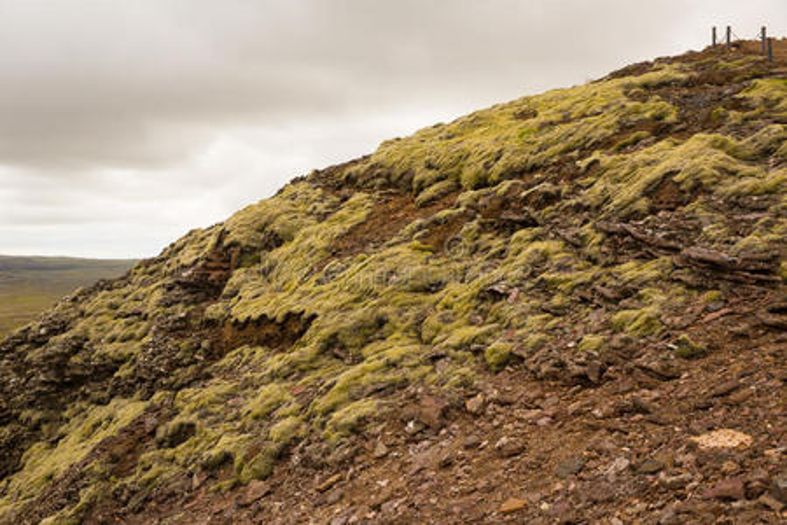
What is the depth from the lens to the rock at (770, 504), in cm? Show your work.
Edges: (760, 495), (786, 510)
Real size parallel to the image plane: about 39.5 cm
Size in the image = sqrt((786 - 760)^2 + (510 - 495)^2) = 30 px
Focal length: about 460 px
Depth = focal length * real size / size in the image = 460 * 39.5 / 30 = 605.7 cm
